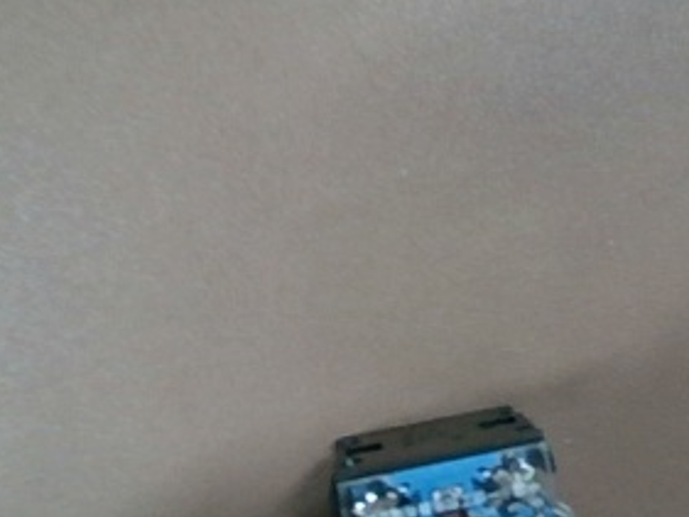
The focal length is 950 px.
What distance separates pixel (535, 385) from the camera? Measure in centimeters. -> 16.6 centimeters
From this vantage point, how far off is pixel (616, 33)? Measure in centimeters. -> 16.3 centimeters
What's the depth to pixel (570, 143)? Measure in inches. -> 6.5 inches
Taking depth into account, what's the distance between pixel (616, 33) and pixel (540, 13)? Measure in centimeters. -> 1.4 centimeters
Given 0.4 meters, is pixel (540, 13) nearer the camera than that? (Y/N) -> Y
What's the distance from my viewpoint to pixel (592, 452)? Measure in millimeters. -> 167 millimeters
